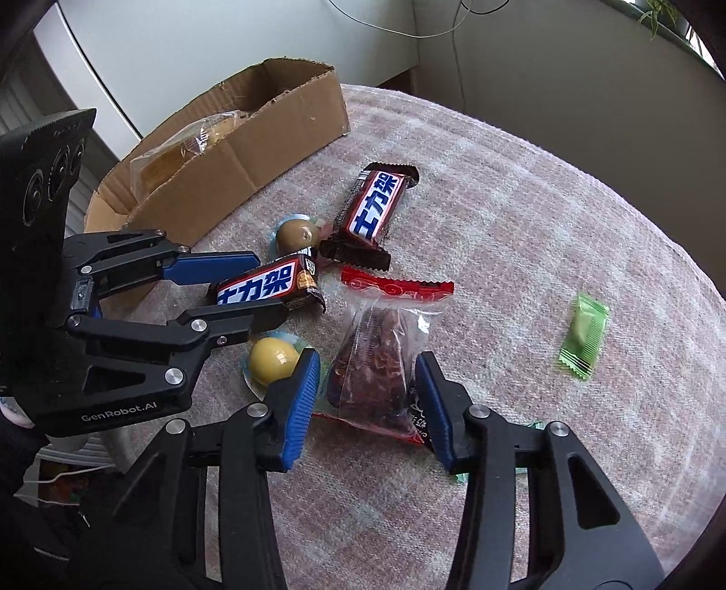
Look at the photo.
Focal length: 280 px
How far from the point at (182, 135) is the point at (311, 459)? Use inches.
9.6 in

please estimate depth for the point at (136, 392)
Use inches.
2.5 in

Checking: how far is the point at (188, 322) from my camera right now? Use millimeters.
100 mm

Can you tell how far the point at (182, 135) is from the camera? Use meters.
0.165 m

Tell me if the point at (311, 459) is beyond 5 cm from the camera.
yes

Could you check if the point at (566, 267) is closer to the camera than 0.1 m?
no

